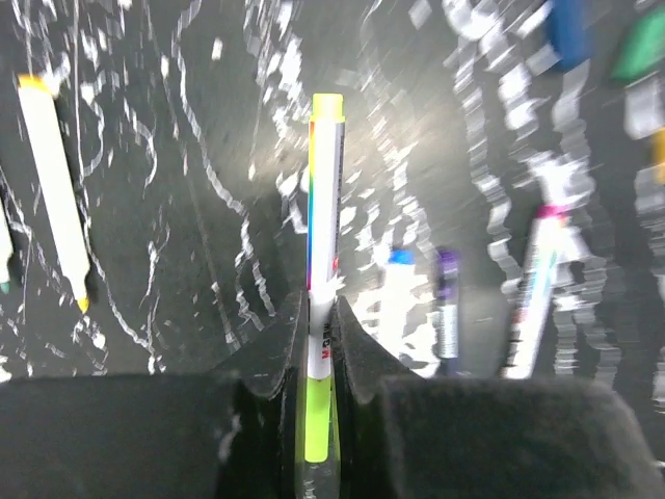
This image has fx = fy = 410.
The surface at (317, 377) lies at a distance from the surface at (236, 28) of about 17 centimetres.
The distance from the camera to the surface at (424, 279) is 22 centimetres.
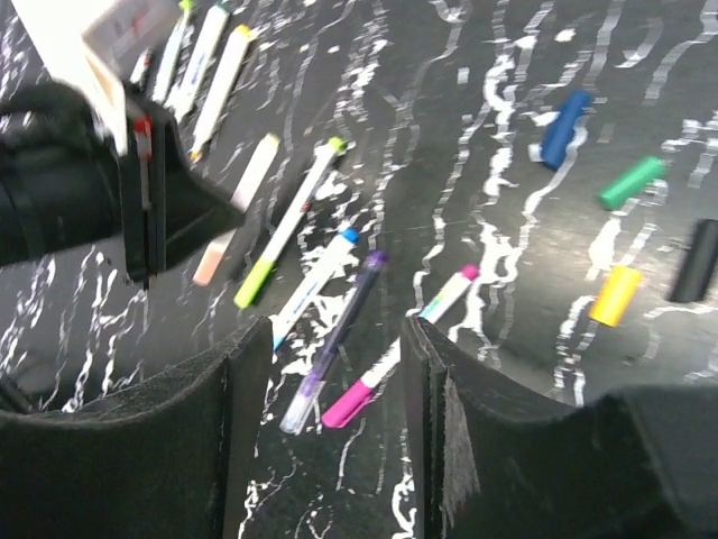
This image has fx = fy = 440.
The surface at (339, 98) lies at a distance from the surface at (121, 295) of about 27 centimetres.
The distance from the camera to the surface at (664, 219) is 22 centimetres.
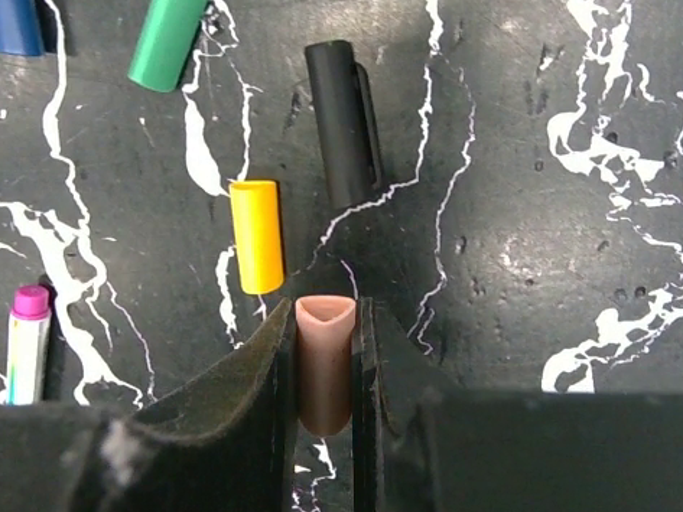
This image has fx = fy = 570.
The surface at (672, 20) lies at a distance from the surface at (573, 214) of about 5 centimetres.
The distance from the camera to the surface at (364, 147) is 15 centimetres.
